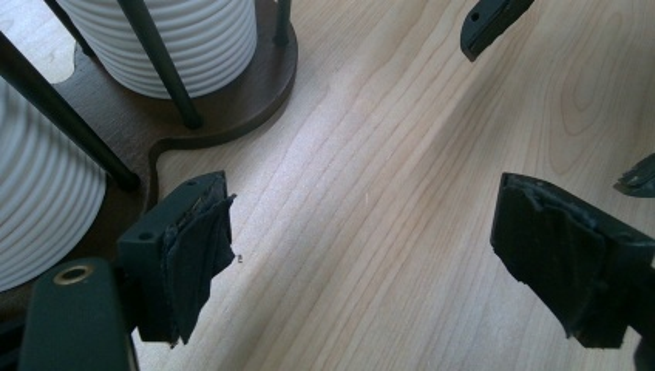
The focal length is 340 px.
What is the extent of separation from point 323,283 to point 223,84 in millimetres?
103

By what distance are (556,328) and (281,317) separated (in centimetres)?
12.1

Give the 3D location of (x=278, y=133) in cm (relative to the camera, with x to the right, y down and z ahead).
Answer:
(-2.4, -2.6, 16.8)

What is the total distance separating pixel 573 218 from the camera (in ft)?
0.224

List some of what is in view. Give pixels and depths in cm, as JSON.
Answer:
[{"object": "dark cup stand", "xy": [232, 108], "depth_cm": 15.8}]

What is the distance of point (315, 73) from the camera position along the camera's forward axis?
0.608ft

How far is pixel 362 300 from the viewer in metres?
0.142

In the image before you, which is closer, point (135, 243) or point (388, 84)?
point (135, 243)

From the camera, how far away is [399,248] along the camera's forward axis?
153 mm

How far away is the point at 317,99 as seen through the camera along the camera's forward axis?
17.9 centimetres

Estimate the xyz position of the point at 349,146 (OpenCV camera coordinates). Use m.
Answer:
(0.011, -0.020, 0.170)

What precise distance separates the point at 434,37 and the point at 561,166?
10.4cm

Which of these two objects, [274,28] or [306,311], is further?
[274,28]

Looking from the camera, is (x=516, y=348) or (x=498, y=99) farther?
(x=498, y=99)

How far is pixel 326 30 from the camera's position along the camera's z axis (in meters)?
0.199

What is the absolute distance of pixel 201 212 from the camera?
82mm

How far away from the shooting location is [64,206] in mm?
113

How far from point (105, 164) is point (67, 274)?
67 millimetres
